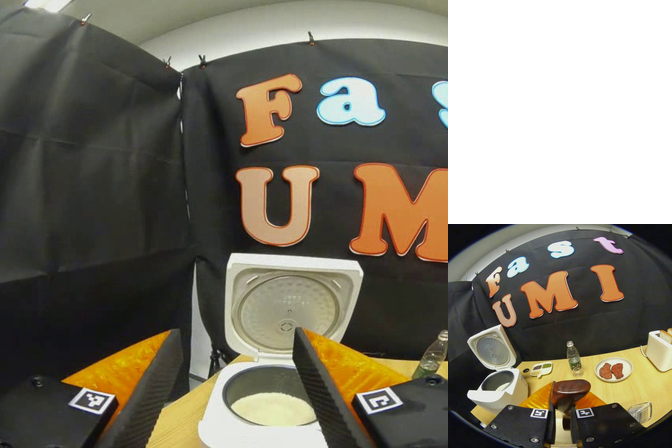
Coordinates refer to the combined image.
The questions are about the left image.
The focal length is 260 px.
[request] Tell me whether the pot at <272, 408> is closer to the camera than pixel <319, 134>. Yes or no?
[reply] Yes
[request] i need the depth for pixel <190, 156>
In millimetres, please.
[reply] Approximately 1148 millimetres
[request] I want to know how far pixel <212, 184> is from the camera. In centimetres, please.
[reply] Approximately 111.8 centimetres
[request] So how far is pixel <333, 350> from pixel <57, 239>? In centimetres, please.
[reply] Approximately 68.2 centimetres
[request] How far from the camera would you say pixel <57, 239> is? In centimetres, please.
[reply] Approximately 56.7 centimetres
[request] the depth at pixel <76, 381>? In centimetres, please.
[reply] Approximately 7.2 centimetres
